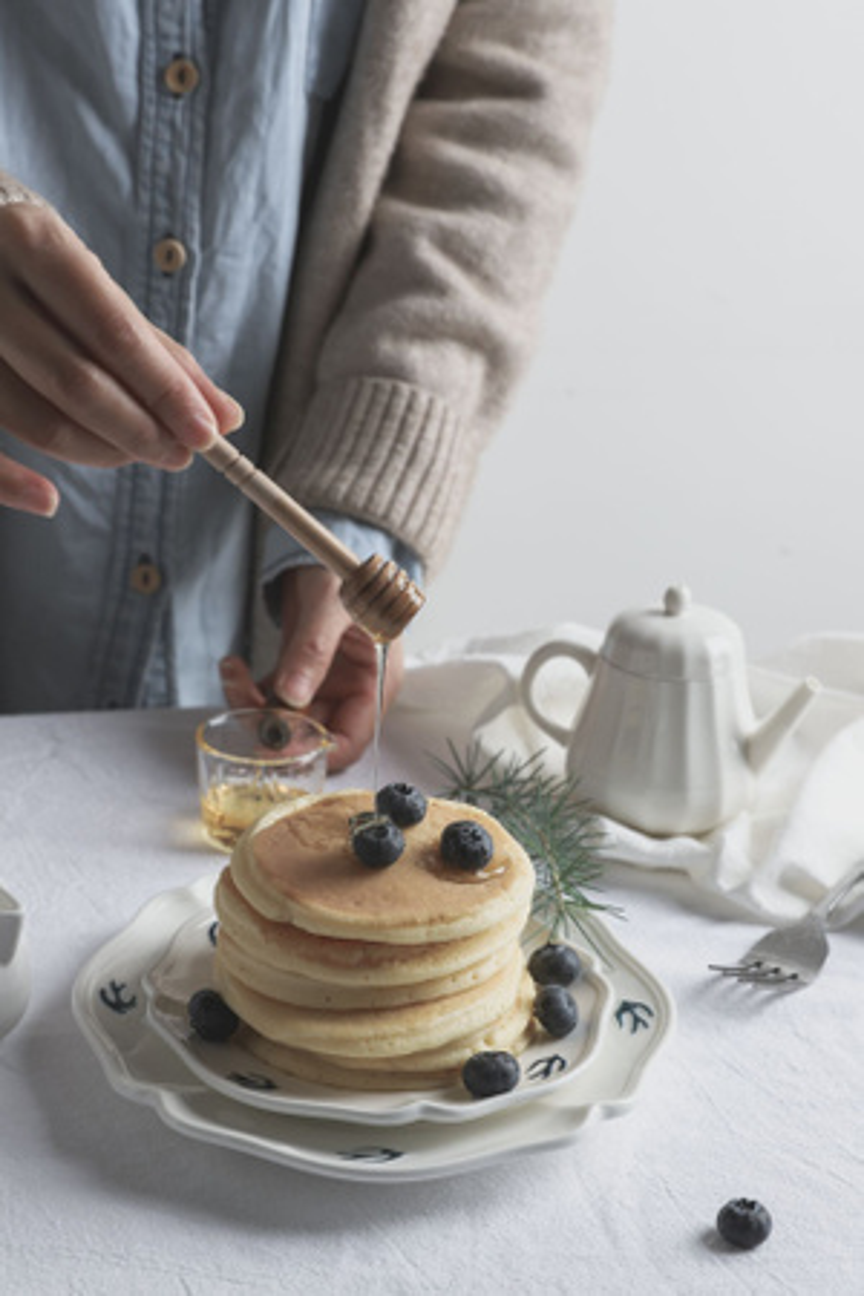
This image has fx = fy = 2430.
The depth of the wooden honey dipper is 34.1 in.
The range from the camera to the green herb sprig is 37.3 in.
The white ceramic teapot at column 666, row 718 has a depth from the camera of 38.7 in.
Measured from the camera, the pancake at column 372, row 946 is 31.4 in away.
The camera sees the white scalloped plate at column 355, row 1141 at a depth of 30.7 in.
